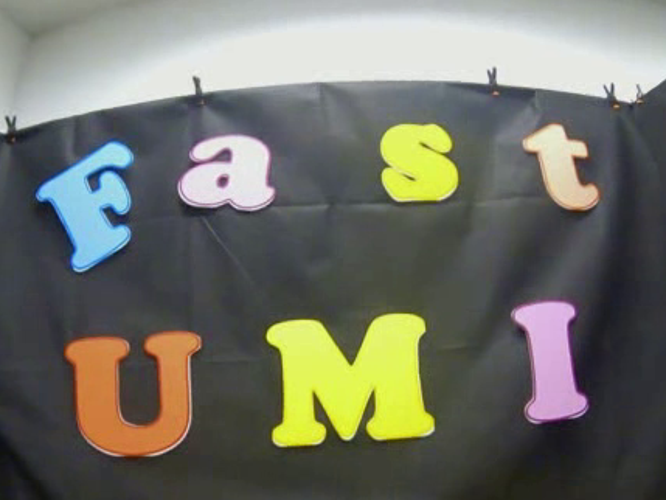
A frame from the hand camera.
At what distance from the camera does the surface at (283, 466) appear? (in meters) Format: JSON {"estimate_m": 0.903}
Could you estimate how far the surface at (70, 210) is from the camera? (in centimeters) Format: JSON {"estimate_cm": 110.6}
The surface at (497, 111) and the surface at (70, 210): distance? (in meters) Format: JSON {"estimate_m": 1.109}
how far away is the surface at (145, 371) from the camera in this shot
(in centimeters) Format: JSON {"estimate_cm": 97.6}
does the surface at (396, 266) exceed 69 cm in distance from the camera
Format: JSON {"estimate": true}
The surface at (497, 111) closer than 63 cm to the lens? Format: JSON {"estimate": false}
